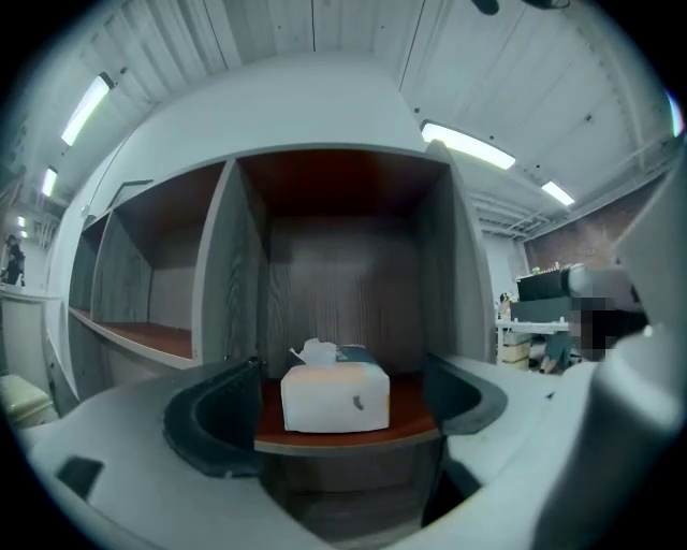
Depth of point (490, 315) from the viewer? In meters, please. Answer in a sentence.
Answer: The distance from the camera to point (490, 315) is 0.12 meters.
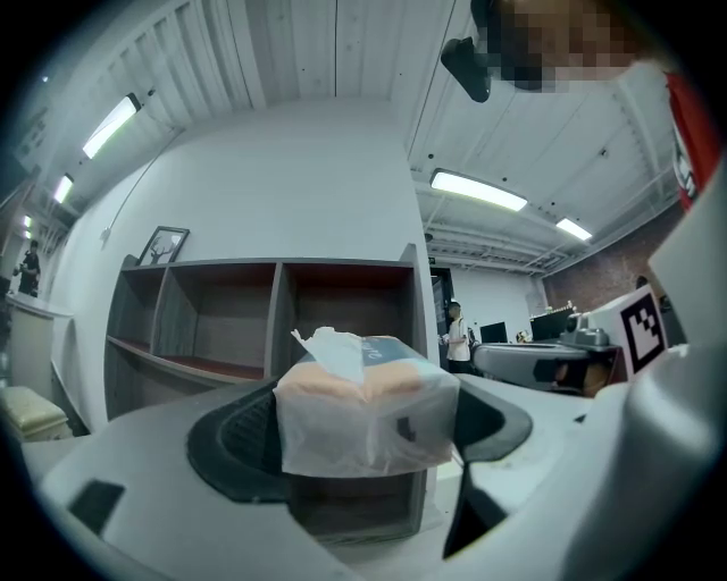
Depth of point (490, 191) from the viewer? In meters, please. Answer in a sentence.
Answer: The distance from the camera to point (490, 191) is 1.27 meters.
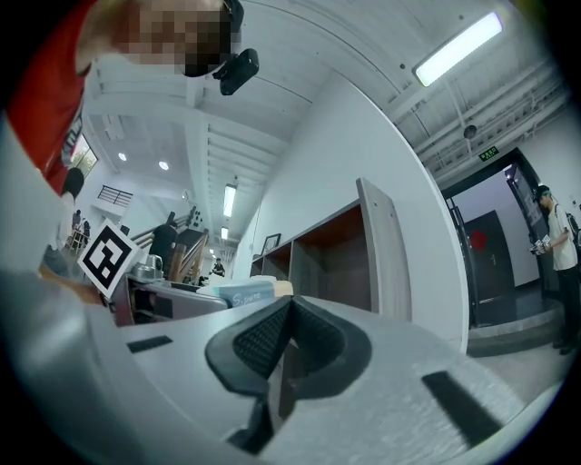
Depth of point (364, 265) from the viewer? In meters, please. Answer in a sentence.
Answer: The distance from the camera to point (364, 265) is 0.31 meters.
